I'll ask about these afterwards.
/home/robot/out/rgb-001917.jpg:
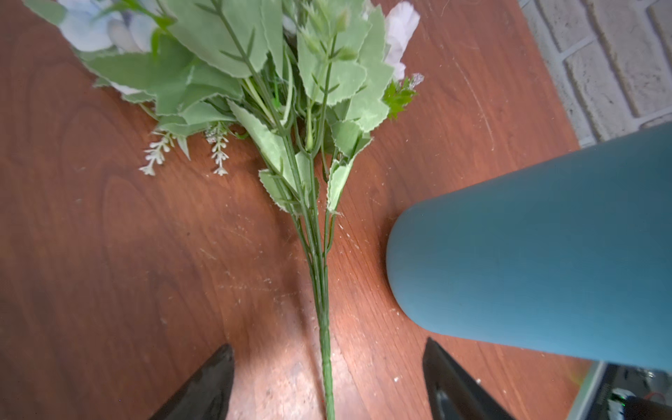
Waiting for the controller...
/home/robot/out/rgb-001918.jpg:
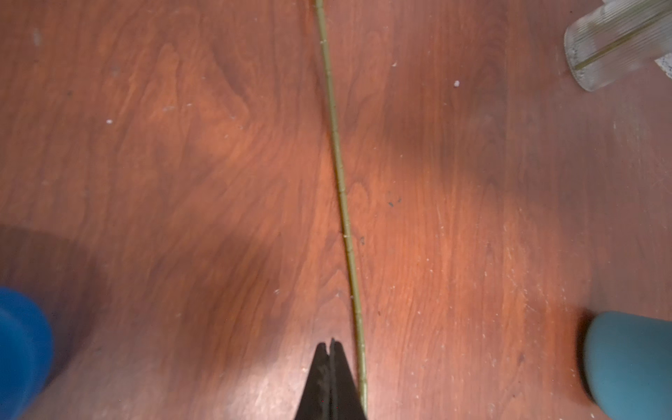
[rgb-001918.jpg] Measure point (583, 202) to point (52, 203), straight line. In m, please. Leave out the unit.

0.46

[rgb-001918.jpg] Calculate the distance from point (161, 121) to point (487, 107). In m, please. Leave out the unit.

0.27

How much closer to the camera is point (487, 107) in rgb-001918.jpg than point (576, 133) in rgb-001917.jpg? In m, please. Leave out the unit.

0.21

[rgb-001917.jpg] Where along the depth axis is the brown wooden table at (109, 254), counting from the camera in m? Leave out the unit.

0.12

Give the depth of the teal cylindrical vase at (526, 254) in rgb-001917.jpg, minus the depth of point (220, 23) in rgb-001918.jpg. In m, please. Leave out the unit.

-0.03

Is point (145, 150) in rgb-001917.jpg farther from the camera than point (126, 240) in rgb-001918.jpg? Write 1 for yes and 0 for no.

1

